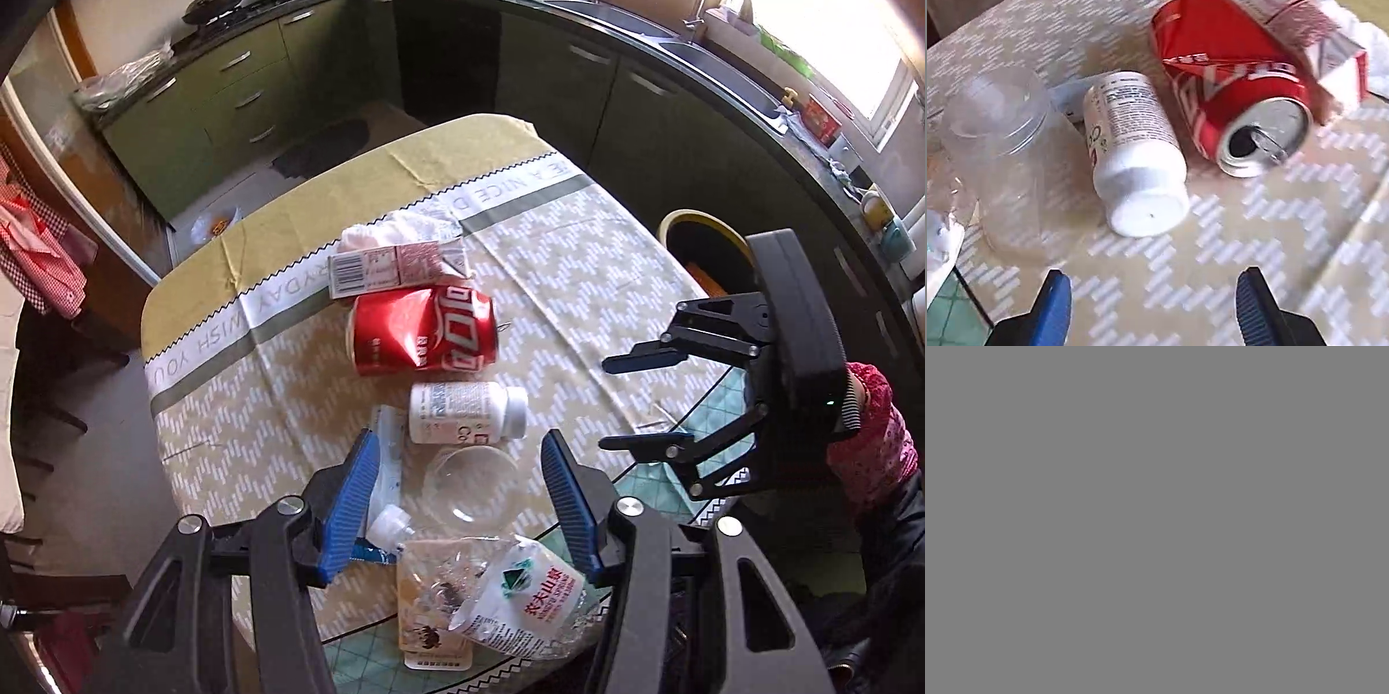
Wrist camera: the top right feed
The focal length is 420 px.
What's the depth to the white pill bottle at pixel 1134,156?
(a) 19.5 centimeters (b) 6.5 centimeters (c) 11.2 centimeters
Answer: (a)
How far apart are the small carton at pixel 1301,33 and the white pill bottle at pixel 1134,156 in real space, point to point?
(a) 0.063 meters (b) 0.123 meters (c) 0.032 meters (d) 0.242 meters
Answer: (b)
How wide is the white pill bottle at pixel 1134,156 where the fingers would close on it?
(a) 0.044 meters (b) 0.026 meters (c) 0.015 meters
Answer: (a)
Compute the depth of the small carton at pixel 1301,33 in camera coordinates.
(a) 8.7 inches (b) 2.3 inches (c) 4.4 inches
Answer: (a)
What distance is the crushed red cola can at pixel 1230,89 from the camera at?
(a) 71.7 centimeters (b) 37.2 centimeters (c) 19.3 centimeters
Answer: (c)
